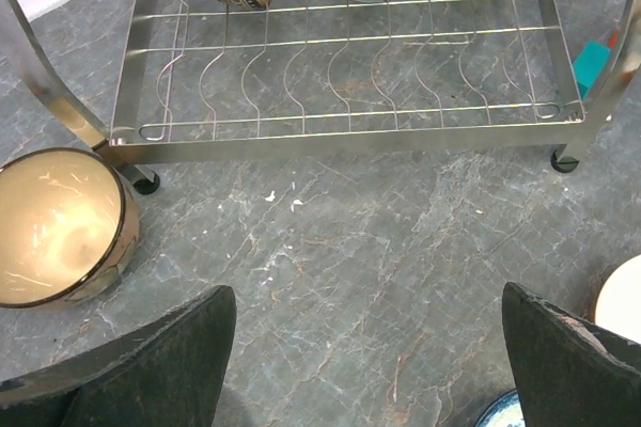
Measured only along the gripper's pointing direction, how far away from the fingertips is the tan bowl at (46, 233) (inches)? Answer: 6.7 in.
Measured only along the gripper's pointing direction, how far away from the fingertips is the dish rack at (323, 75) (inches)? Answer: 13.2 in.
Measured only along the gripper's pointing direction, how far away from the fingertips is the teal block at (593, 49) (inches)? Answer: 12.7 in.
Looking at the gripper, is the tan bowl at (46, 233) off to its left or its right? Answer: Left.
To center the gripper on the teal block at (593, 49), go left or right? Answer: Right.
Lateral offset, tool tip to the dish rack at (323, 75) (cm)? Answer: Left by 4.5 cm.
